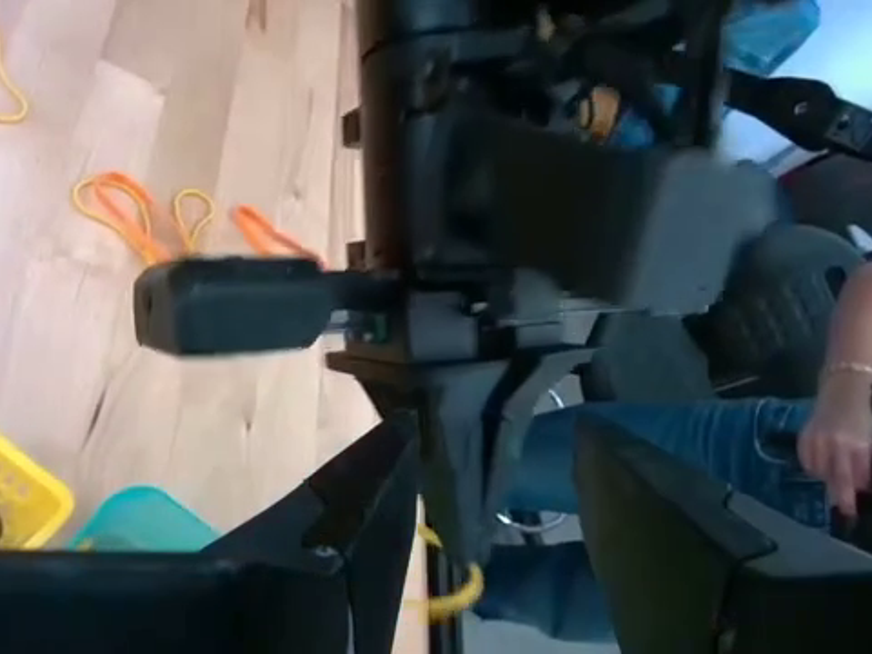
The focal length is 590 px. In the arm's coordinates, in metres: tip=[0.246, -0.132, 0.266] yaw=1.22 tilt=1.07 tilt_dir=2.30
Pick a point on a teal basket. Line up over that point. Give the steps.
Teal basket: pixel (140, 524)
Where the gripper would land: (84, 587)
Error right in the picture ~ 0.009 m
Error up in the picture ~ 0.026 m
Picture right, in the arm's axes = (cos(yaw), sin(yaw)) = (cos(1.22), sin(1.22)) = (0.344, 0.939)
Picture up, in the arm's axes = (-sin(yaw), cos(yaw)) = (-0.939, 0.344)
Move = error right * picture right + error up * picture up = 0.009 * (0.344, 0.939) + 0.026 * (-0.939, 0.344) = (-0.021, 0.017) m
Goal = tip + move = (0.246, -0.132) + (-0.021, 0.017) = (0.225, -0.115) m
Distance to move = sqrt((-0.021)**2 + 0.017**2) = 0.027 m
Lined up before the move (within 0.02 m)? 0.027 >= 0.02, so no
